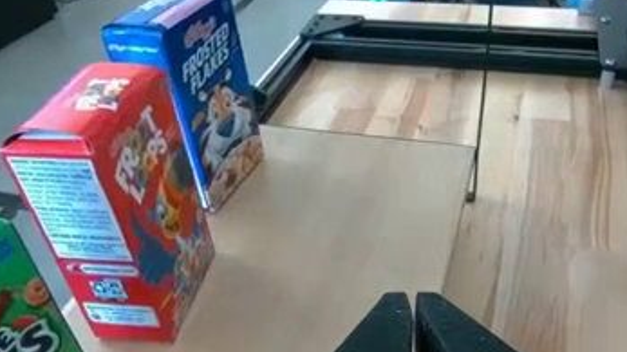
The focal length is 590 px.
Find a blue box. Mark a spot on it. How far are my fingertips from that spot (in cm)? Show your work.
Where the fingertips would meet: pixel (418, 322), depth ≈ 11.0 cm
Blue box: pixel (176, 35), depth ≈ 31.6 cm
Forward = object depth - fingertip depth = 31.6 - 11.0 = 20.6 cm
Right of the fingertips ≈ -11.2 cm
Down from the fingertips ≈ -12.0 cm
Distance = sqrt(forward^2 + right^2 + down^2) = sqrt(20.6^2 + (-11.2)^2 + (-12.0)^2) = 26.3 cm
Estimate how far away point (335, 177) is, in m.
0.40
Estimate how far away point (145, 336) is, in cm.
30.0
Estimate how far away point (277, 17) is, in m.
3.13
